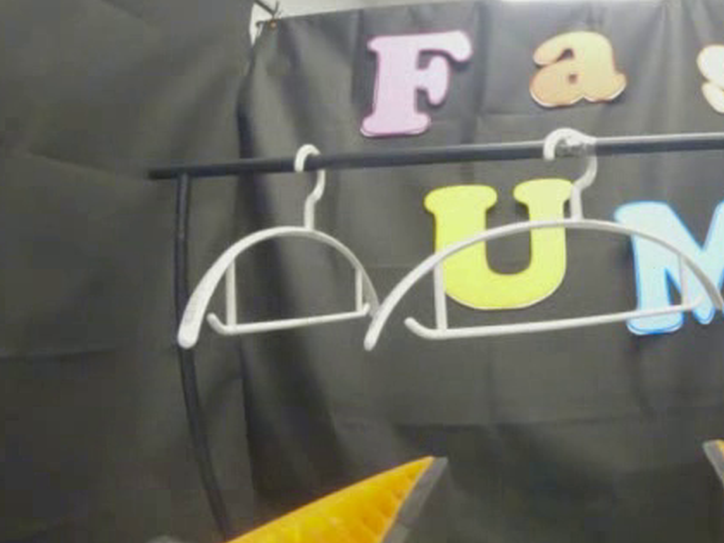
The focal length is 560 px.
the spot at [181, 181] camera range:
654 millimeters
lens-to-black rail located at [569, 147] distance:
465 millimeters
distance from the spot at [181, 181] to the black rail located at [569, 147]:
458 millimeters
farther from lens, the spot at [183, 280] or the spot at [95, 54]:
the spot at [95, 54]
